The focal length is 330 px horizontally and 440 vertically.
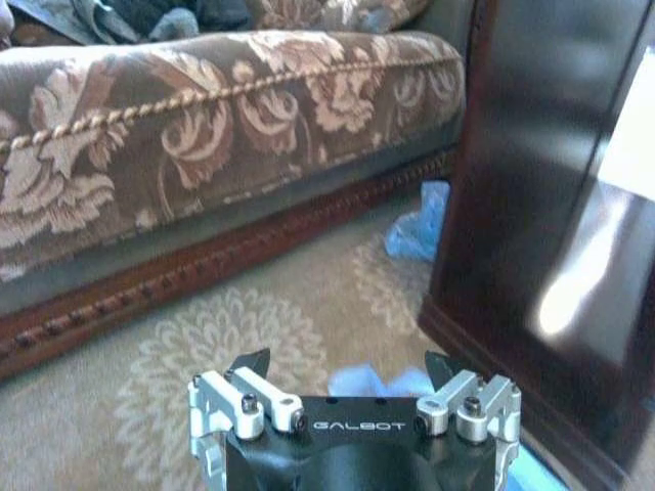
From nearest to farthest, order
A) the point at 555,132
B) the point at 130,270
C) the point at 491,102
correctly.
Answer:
the point at 555,132
the point at 491,102
the point at 130,270

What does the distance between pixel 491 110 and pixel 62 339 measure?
0.897 metres

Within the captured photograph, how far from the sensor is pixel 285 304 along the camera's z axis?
904 mm

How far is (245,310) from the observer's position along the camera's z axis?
2.881 feet

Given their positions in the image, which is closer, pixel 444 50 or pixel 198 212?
pixel 198 212

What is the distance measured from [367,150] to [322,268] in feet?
0.982

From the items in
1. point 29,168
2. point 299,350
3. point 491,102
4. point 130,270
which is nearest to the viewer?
point 29,168

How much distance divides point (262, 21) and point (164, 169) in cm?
81.5

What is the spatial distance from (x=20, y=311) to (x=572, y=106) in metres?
0.988

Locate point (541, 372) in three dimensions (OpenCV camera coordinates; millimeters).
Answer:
(413, 182, 653)

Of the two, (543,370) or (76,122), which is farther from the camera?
(543,370)

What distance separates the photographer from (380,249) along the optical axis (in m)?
1.112

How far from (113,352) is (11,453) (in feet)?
0.665

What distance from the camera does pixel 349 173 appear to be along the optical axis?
1023 mm

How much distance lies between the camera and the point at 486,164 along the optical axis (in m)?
0.663

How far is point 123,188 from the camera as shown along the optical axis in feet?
1.842

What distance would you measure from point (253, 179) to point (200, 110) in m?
0.147

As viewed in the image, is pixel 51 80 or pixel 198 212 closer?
pixel 51 80

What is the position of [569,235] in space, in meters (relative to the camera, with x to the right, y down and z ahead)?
(0.411, -0.018, 0.574)

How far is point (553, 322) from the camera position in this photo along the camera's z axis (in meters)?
0.621

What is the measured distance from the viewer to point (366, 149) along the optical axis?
89.8 centimetres

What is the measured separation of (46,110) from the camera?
490 mm

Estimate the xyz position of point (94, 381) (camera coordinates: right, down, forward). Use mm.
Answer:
(-510, 212, 709)
